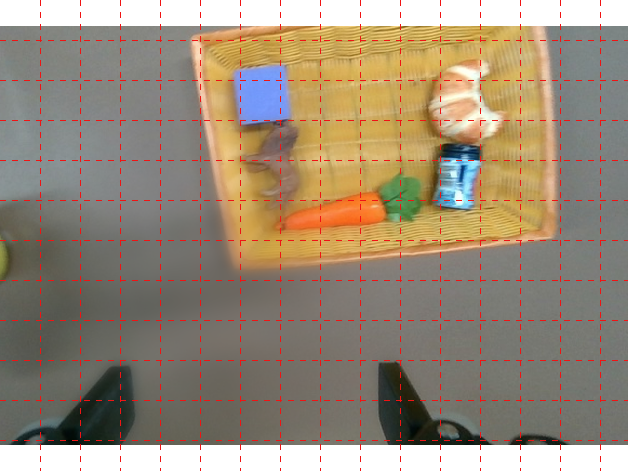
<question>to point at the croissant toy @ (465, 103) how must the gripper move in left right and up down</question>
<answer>right: 22.5 centimetres; up: 15.5 centimetres</answer>
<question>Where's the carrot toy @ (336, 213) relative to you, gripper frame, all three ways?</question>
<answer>right: 8.1 centimetres; up: 2.2 centimetres; forward: 38.0 centimetres</answer>
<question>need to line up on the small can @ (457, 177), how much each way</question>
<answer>right: 22.3 centimetres; up: 7.0 centimetres</answer>
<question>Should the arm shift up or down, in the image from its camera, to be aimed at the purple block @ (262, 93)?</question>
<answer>up</answer>
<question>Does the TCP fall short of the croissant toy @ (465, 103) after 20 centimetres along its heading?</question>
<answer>yes</answer>
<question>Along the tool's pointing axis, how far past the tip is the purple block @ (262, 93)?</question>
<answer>33.6 centimetres</answer>
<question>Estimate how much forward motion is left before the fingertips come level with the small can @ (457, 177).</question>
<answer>34.8 centimetres</answer>
